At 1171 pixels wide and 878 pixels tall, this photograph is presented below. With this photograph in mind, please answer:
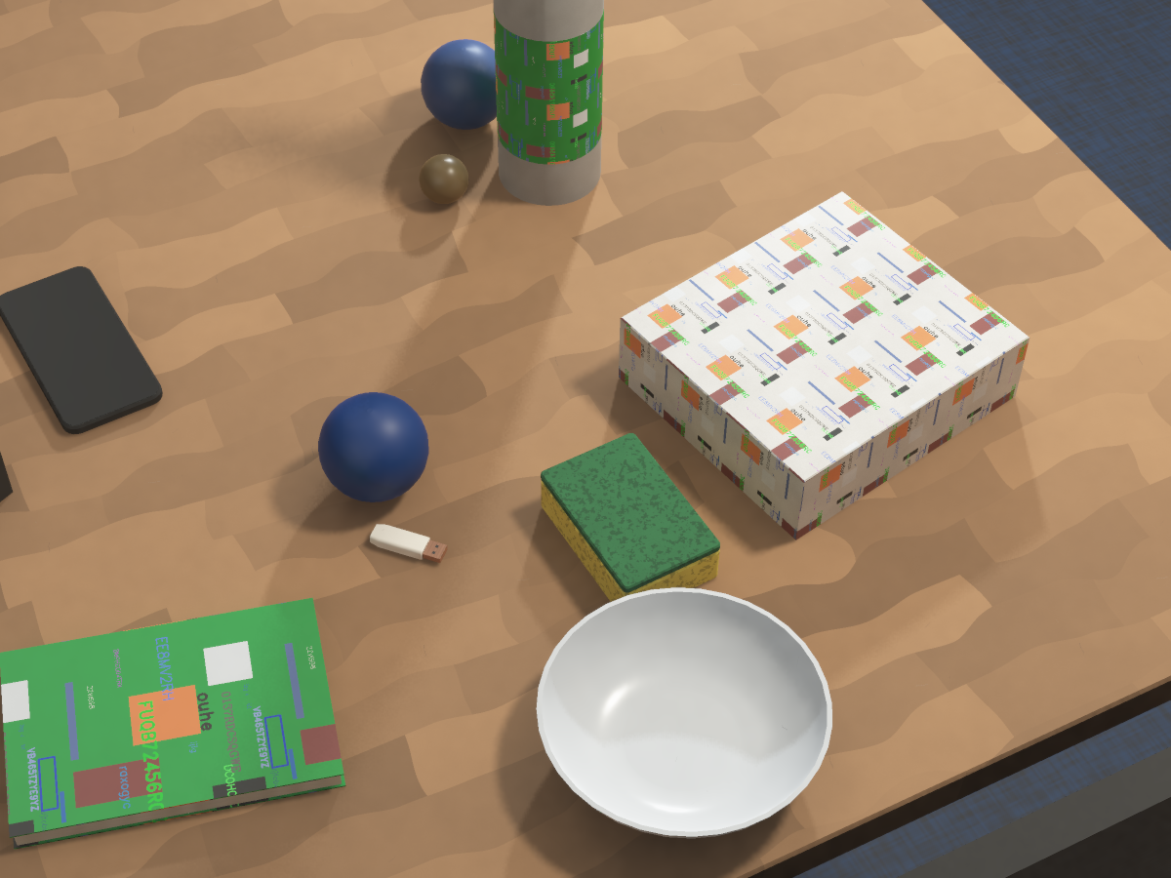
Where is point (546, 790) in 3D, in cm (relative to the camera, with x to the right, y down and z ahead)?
(-2.2, 20.2, 119.4)

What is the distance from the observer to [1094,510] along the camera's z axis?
1.333m

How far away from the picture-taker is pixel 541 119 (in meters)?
1.456

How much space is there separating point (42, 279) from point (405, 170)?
10.86 inches

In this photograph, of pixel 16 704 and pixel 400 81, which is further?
pixel 400 81

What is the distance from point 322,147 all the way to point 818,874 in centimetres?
96.8

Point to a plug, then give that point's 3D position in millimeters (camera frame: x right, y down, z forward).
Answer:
(407, 543), at (-111, 66, 1300)

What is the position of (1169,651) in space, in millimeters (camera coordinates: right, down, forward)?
(355, 129, 1262)

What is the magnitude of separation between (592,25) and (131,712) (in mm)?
554

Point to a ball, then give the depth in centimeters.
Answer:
[443, 179], 149.0 centimeters

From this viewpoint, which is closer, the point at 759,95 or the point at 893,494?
the point at 893,494

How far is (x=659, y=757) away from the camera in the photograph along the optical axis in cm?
120.5

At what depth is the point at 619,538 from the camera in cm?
127.2

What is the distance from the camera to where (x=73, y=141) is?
5.114 ft

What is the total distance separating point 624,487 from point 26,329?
436 millimetres

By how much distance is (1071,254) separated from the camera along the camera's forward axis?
148.8 centimetres

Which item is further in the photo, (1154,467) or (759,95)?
(759,95)

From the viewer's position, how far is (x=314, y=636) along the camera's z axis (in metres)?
1.247

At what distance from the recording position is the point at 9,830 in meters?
1.159
